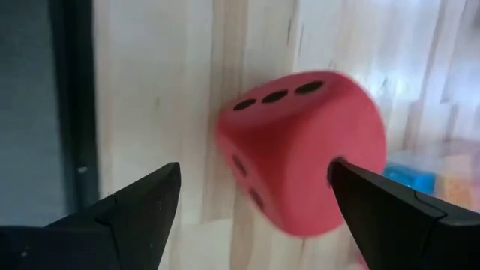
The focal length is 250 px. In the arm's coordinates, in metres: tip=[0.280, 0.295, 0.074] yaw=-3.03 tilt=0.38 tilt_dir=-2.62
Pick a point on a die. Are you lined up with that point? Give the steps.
Die: pixel (301, 150)
Spot straight below the gripper: (245, 161)
Error right in the picture ~ 0.022 m
Error up in the picture ~ 0.009 m
Picture right, in the arm's axes = (cos(yaw), sin(yaw)) = (cos(-3.03), sin(-3.03)) = (-0.994, -0.111)
Picture up, in the arm's axes = (-sin(yaw), cos(yaw)) = (0.111, -0.994)
Move = error right * picture right + error up * picture up = 0.022 * (-0.994, -0.111) + 0.009 * (0.111, -0.994) = (-0.021, -0.011) m
Goal = tip + move = (0.280, 0.295) + (-0.021, -0.011) = (0.259, 0.284) m
Distance to move = sqrt((-0.021)**2 + (-0.011)**2) = 0.024 m
Lined up (within 0.02 m)? 0.024 >= 0.02, so no
